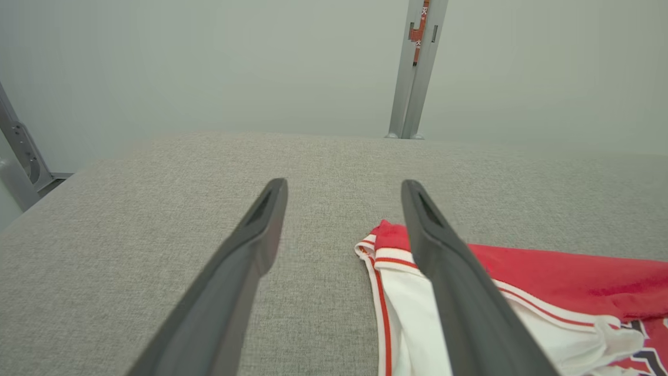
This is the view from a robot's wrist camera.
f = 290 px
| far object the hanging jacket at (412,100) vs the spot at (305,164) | no hanging jacket visible |
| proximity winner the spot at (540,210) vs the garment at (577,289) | the garment at (577,289) |
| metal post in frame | Y |
